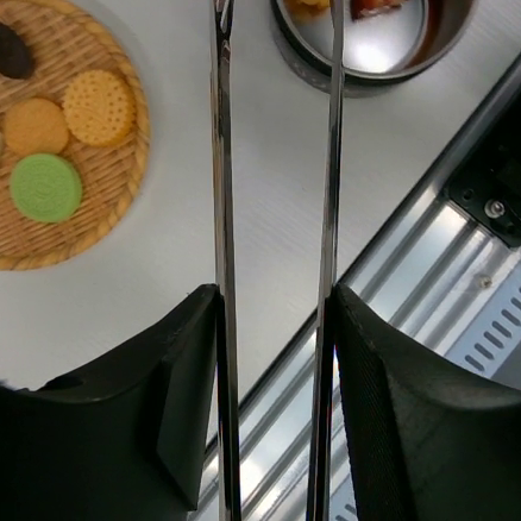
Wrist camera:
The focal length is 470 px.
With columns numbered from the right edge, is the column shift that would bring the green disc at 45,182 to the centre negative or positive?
negative

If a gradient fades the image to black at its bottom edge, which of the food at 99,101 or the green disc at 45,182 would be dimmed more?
the green disc

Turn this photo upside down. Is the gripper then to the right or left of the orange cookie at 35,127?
left

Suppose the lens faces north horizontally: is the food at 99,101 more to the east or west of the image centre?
west

